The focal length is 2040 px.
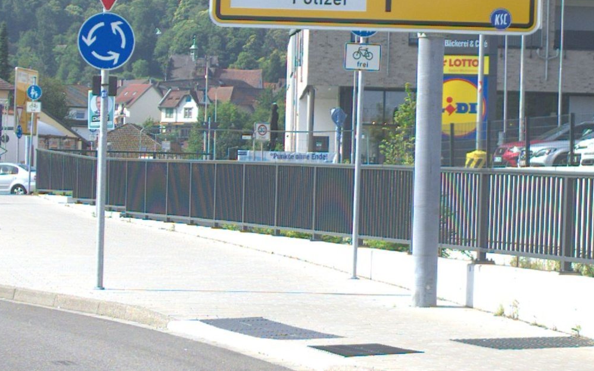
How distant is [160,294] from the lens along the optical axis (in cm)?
1987

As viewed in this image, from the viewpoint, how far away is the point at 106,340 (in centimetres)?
1654

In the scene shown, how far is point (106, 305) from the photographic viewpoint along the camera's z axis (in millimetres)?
19638

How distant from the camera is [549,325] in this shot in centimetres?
1743

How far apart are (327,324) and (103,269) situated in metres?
6.97

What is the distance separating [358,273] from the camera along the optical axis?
2358cm

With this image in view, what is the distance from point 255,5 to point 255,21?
15cm

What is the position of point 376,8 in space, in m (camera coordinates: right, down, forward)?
(0.75, -1.67, 19.35)

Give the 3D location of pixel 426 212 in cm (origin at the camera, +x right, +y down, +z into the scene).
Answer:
(143, 30, 2264)

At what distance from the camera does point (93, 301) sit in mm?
19875

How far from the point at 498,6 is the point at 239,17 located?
3.33m

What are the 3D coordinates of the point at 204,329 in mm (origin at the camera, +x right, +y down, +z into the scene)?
(-794, 1227, 17437)

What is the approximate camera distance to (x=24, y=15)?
68.7 feet

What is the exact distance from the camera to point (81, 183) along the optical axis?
173ft

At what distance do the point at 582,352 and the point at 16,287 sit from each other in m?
8.26

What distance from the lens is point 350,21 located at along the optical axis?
63.5ft

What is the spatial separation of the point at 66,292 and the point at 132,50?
261cm
